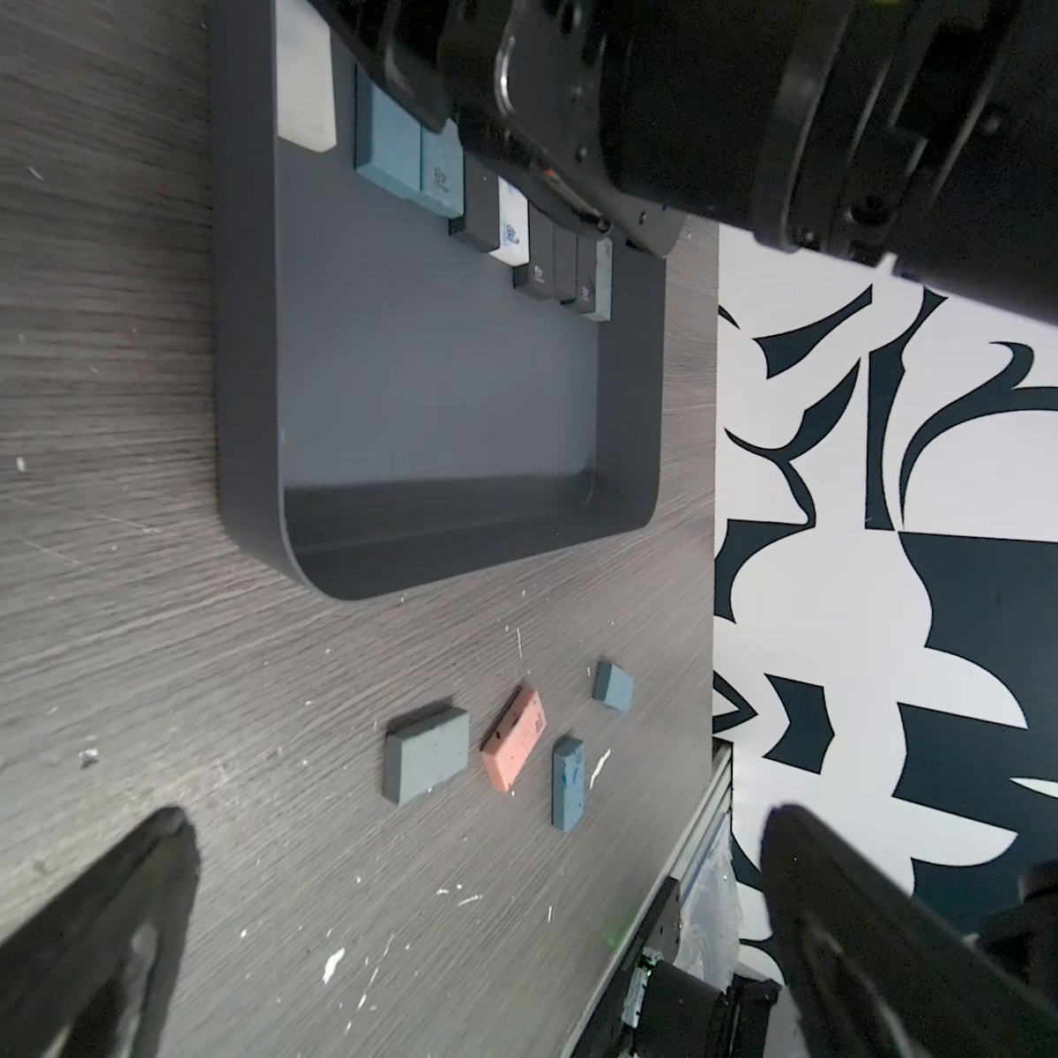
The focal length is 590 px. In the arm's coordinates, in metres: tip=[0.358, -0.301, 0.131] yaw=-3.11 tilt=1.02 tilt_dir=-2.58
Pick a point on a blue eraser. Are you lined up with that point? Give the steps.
Blue eraser: pixel (567, 755)
Going straight down, the gripper lands at: (132, 704)
Gap right in the image ≈ 0.248 m
Gap up in the image ≈ -0.095 m
Image right, in the arm's axes = (cos(yaw), sin(yaw)) = (cos(-3.11), sin(-3.11)) = (-1.000, -0.032)
Image up, in the arm's axes = (-sin(yaw), cos(yaw)) = (0.032, -1.000)
Move = gap right × image right + gap up × image up = 0.248 × (-1.000, -0.032) + (-0.095) × (0.032, -1.000) = (-0.251, 0.087) m
New position = tip + move = (0.358, -0.301) + (-0.251, 0.087) = (0.107, -0.214) m
Length of the move = √((-0.251)² + 0.087²) = 0.266 m
Lined up (within 0.02 m)? 0.266 ≥ 0.02, so no
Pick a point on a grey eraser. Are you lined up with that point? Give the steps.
Grey eraser: pixel (426, 755)
Going straight down, the gripper lands at: (132, 704)
Gap right in the image ≈ 0.114 m
Gap up in the image ≈ -0.049 m
Image right, in the arm's axes = (cos(yaw), sin(yaw)) = (cos(-3.11), sin(-3.11)) = (-1.000, -0.032)
Image up, in the arm's axes = (-sin(yaw), cos(yaw)) = (0.032, -1.000)
Move = gap right × image right + gap up × image up = 0.114 × (-1.000, -0.032) + (-0.049) × (0.032, -1.000) = (-0.116, 0.045) m
New position = tip + move = (0.358, -0.301) + (-0.116, 0.045) = (0.242, -0.256) m
Length of the move = √((-0.116)² + 0.045²) = 0.124 m
Lined up (within 0.02 m)? 0.124 ≥ 0.02, so no
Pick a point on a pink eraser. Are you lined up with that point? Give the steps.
Pink eraser: pixel (519, 729)
Going straight down, the gripper lands at: (132, 704)
Gap right in the image ≈ 0.189 m
Gap up in the image ≈ -0.061 m
Image right, in the arm's axes = (cos(yaw), sin(yaw)) = (cos(-3.11), sin(-3.11)) = (-1.000, -0.032)
Image up, in the arm's axes = (-sin(yaw), cos(yaw)) = (0.032, -1.000)
Move = gap right × image right + gap up × image up = 0.189 × (-1.000, -0.032) + (-0.061) × (0.032, -1.000) = (-0.191, 0.055) m
New position = tip + move = (0.358, -0.301) + (-0.191, 0.055) = (0.167, -0.246) m
Length of the move = √((-0.191)² + 0.055²) = 0.199 m
Lined up (within 0.02 m)? 0.199 ≥ 0.02, so no
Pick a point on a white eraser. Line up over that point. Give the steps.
White eraser: pixel (296, 126)
Going straight down, the gripper lands at: (132, 704)
Gap right in the image ≈ 0.043 m
Gap up in the image ≈ 0.160 m
Image right, in the arm's axes = (cos(yaw), sin(yaw)) = (cos(-3.11), sin(-3.11)) = (-1.000, -0.032)
Image up, in the arm's axes = (-sin(yaw), cos(yaw)) = (0.032, -1.000)
Move = gap right × image right + gap up × image up = 0.043 × (-1.000, -0.032) + 0.160 × (0.032, -1.000) = (-0.038, -0.161) m
New position = tip + move = (0.358, -0.301) + (-0.038, -0.161) = (0.320, -0.462) m
Length of the move = √((-0.038)² + (-0.161)²) = 0.165 m
Lined up before the move (within 0.02 m)? 0.165 ≥ 0.02, so no
